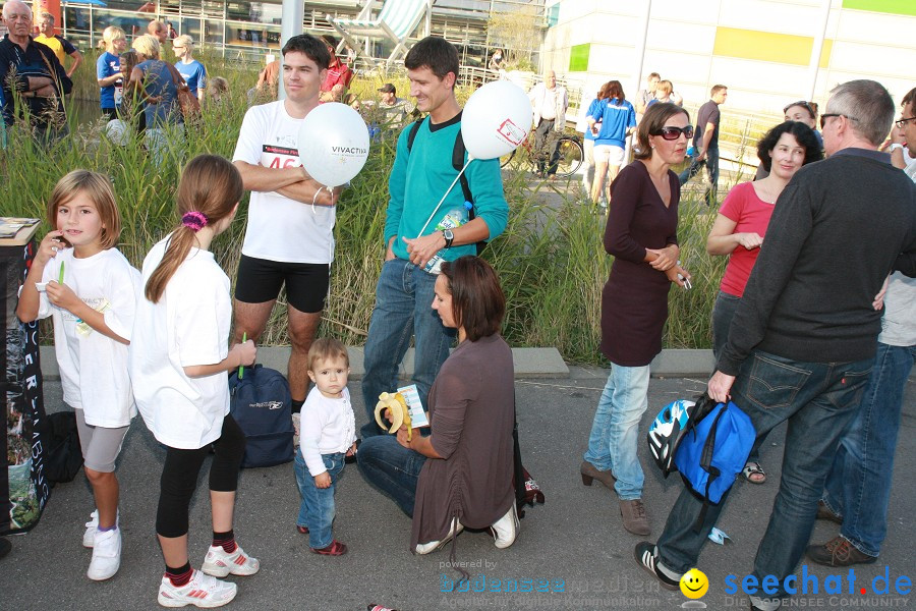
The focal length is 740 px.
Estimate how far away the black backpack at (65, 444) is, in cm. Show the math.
Endpoints: (56, 412), (66, 483)
Actual size ≈ 34.0 cm
Size in pixels = sqrt((66 - 56)^2 + (483 - 412)^2) = 72 px
Distance from the camera = focal length * actual size / size in pixels = 740 * 34.0 / 72 = 349.4 cm
